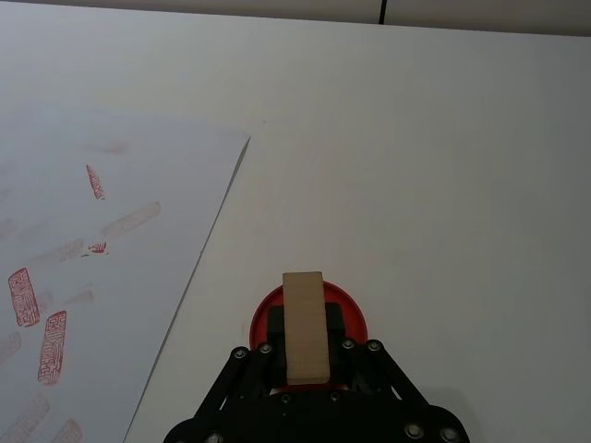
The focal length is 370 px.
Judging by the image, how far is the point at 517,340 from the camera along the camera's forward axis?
205 millimetres

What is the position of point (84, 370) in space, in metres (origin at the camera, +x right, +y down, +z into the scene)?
(-0.120, 0.085, 0.207)

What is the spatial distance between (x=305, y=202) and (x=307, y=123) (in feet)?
0.241

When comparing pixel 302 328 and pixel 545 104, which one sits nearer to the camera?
pixel 302 328

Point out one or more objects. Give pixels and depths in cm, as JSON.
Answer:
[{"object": "stamp", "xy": [306, 327], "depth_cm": 15.5}]

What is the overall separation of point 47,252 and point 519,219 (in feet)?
1.049

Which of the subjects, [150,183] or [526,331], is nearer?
[526,331]

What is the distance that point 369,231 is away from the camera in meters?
0.244

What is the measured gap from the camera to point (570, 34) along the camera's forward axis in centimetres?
32.3

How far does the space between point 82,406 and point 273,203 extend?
0.165 m

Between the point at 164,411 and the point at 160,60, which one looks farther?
the point at 160,60

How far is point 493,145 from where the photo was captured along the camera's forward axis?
0.891 feet

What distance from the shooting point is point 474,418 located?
18.7 cm

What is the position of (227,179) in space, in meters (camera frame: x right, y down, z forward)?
(-0.048, -0.031, 0.268)

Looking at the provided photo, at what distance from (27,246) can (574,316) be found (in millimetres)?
350

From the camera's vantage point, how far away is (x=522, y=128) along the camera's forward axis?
0.277 metres

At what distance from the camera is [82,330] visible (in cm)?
21.8

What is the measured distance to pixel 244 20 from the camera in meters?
0.356
